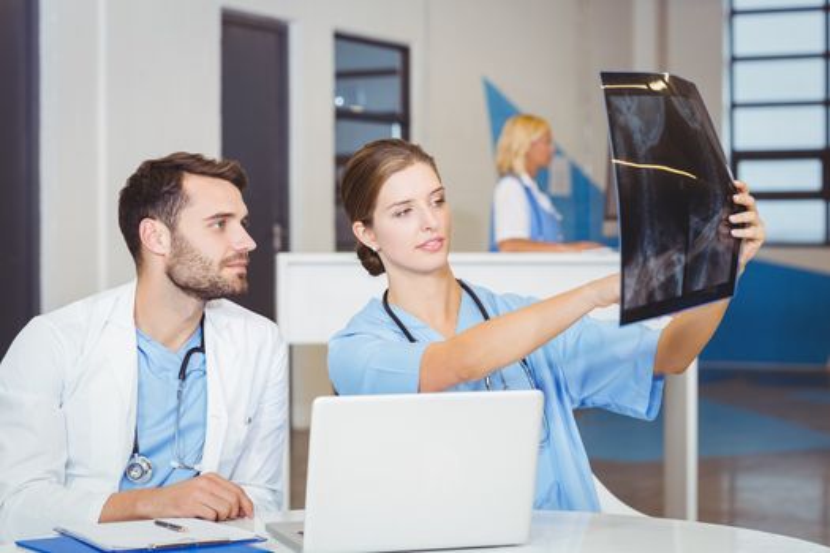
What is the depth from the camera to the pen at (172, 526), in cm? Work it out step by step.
Edges: (154, 521), (186, 530)
Physical size across the view ≈ 4.5 cm
Size in pixels = √((186 - 154)² + (530 - 521)²) = 33 px
Focal length ≈ 1370 px
Distance = focal length · physical size / size in pixels = 1370 · 4.5 / 33 = 186.8 cm
